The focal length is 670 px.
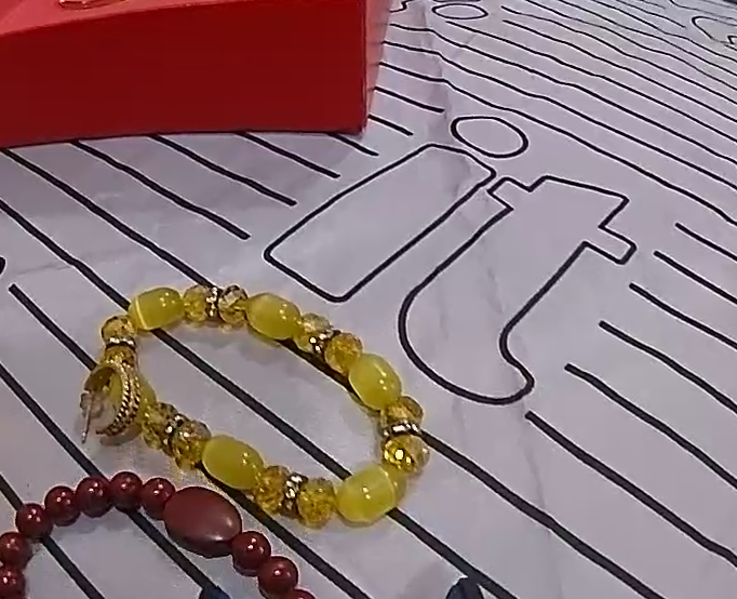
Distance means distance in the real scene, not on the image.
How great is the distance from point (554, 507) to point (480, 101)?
16.1cm

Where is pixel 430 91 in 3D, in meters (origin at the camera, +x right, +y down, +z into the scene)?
(0.024, -0.080, 0.247)

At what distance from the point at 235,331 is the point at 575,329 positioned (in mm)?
86

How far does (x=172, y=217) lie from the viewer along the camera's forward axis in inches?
7.75

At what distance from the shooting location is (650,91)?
26.0 centimetres

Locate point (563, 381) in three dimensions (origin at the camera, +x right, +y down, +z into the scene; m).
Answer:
(0.047, 0.018, 0.155)

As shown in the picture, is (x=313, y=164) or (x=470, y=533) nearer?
(x=470, y=533)

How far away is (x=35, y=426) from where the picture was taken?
5.80 inches

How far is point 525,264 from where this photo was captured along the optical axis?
182 millimetres

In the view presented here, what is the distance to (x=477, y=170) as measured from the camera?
0.212 metres

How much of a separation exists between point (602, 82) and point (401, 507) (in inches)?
8.14

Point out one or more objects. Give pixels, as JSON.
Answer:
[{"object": "dark red bead bracelet", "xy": [145, 580]}, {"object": "yellow cat-eye bracelet", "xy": [253, 407]}]

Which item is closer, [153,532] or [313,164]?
[153,532]

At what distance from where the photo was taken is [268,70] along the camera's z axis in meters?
0.207

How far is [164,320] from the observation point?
0.545 feet

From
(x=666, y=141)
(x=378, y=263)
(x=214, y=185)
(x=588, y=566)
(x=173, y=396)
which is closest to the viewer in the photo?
(x=588, y=566)

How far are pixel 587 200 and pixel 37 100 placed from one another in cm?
19.1

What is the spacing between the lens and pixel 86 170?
0.712ft
